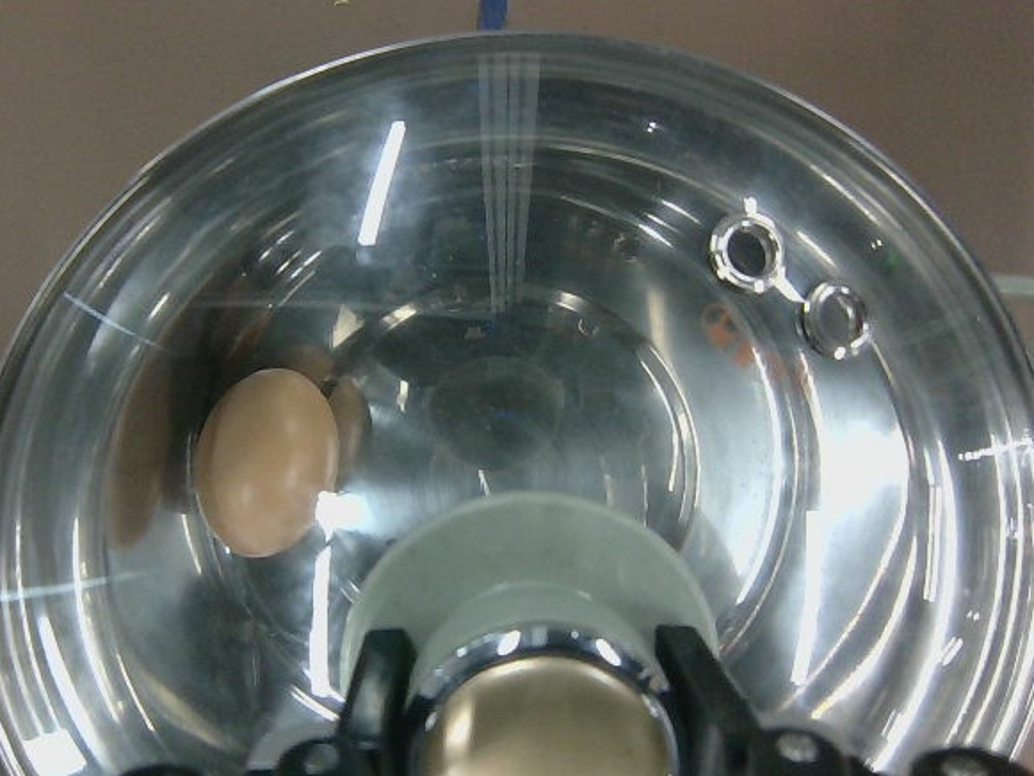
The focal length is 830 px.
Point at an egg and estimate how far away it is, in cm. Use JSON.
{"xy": [269, 438], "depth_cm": 24.1}
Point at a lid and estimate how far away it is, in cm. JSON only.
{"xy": [629, 362], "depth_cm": 26.2}
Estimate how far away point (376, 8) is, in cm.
29.1
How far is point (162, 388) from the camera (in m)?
0.207
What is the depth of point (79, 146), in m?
0.299
